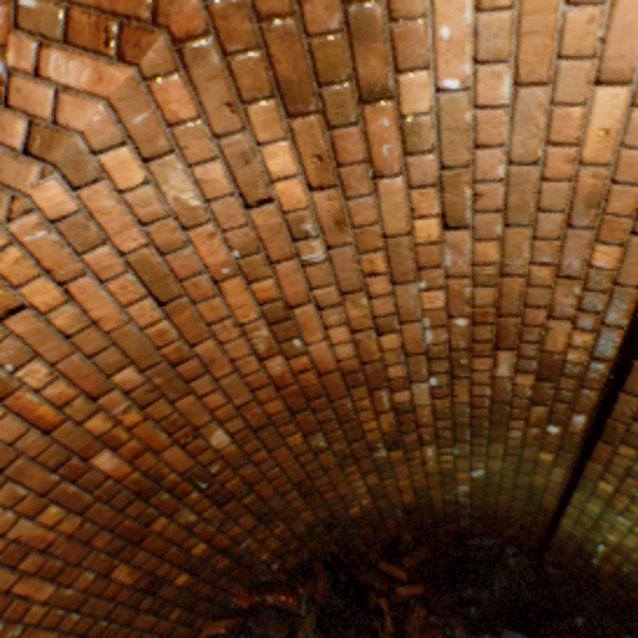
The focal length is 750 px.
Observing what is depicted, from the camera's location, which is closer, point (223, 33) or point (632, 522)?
point (223, 33)

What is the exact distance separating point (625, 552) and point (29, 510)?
12.2 feet

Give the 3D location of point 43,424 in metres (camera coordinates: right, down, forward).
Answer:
(-0.91, 0.33, 2.54)

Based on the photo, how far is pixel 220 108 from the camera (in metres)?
1.74

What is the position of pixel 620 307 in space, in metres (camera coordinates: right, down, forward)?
(1.05, -0.06, 2.61)

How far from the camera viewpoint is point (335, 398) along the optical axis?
346 cm

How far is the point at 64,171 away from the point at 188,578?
3.21m

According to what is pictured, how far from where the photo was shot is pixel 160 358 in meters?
2.62

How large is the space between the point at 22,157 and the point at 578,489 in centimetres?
356

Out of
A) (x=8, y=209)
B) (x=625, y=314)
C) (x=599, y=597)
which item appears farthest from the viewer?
(x=599, y=597)

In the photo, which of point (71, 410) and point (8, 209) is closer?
point (8, 209)

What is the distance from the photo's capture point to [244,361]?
2.88 m

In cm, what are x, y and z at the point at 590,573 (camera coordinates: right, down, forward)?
(205, 187, 590)

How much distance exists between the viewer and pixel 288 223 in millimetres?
2202

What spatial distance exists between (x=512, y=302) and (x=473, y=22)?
4.46 ft

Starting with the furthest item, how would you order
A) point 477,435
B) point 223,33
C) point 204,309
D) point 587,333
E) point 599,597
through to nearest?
point 599,597 > point 477,435 > point 587,333 > point 204,309 > point 223,33

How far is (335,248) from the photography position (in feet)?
7.77

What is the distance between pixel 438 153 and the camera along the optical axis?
1978mm

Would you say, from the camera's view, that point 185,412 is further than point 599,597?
No

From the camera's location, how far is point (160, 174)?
188 centimetres

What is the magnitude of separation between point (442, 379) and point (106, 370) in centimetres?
156

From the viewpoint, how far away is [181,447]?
325 centimetres

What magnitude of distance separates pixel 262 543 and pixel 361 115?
360cm
